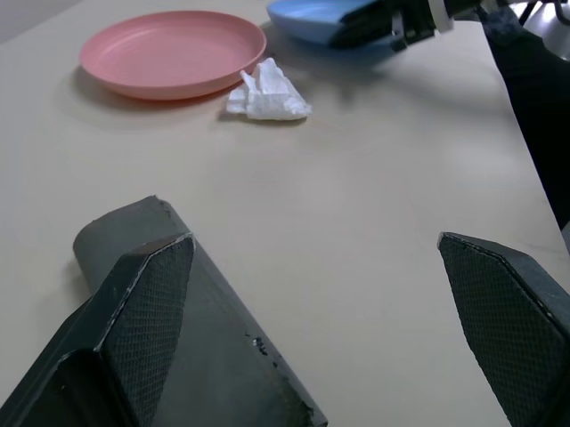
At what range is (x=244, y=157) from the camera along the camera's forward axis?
0.29 metres

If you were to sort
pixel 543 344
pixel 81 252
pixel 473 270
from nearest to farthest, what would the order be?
pixel 543 344 → pixel 473 270 → pixel 81 252

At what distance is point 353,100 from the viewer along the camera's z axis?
1.130ft

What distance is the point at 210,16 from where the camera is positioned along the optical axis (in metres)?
0.43

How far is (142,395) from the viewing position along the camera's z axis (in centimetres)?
6.6

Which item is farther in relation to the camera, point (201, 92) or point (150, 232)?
point (201, 92)

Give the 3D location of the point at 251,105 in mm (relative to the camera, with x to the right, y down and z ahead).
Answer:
(-29, -96, 310)

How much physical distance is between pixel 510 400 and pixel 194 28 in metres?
0.48

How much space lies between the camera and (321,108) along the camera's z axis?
1.110ft

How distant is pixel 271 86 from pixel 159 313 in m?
0.27

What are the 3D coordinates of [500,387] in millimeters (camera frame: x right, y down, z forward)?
(45, 37, 73)

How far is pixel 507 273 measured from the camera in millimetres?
70

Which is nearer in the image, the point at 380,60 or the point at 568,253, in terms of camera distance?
the point at 568,253

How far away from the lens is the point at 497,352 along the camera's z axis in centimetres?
7.4

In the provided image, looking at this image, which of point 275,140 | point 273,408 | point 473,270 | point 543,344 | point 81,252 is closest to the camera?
point 543,344

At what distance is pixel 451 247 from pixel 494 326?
2.7 centimetres

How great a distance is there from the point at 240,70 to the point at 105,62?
0.585 feet

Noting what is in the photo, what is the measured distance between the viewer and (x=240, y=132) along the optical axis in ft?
1.03

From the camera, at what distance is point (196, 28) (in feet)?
1.42

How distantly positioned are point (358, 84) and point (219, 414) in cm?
33.2

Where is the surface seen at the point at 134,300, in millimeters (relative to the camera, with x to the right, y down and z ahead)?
(-29, 16, 66)

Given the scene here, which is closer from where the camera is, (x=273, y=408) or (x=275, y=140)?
(x=273, y=408)

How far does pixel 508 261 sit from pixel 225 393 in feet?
0.34
